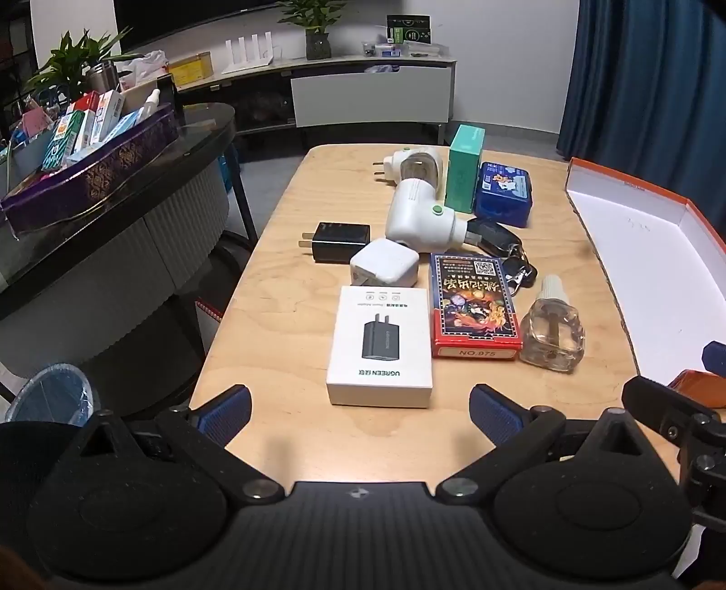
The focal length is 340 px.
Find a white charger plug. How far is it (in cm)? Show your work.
Location: (384, 263)
Edges: (350, 260), (418, 263)
Size in the image = sqrt((418 - 350)^2 + (263 - 260)^2) = 68 px
Physical size ≈ 5.0 cm
Depth = focal length * physical size / size in the image = 340 * 5.0 / 68 = 25.0 cm
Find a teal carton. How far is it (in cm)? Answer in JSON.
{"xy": [465, 152], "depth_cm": 29.0}
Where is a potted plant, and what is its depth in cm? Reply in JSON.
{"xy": [316, 23], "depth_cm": 97.3}
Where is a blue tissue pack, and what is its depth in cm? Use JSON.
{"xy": [502, 197], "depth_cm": 30.6}
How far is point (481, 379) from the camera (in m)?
0.21
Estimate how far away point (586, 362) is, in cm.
20.9
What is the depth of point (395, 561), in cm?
4.2
